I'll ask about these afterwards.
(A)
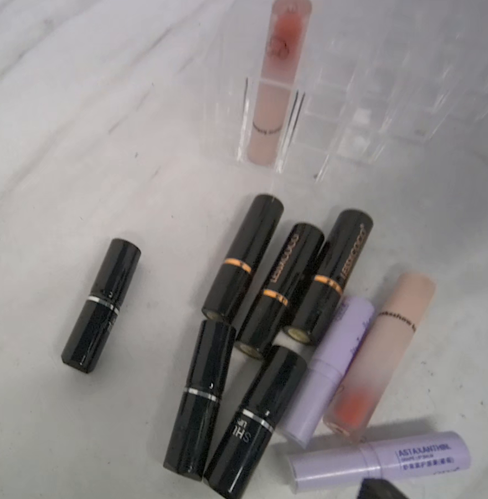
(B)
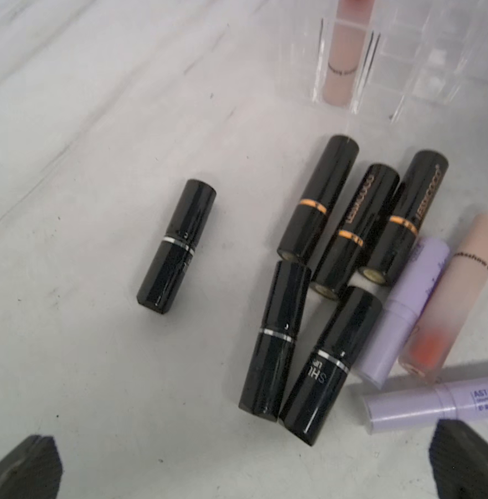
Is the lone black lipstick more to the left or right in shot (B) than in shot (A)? right
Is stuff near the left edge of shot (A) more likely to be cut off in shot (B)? no
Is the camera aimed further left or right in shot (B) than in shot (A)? left
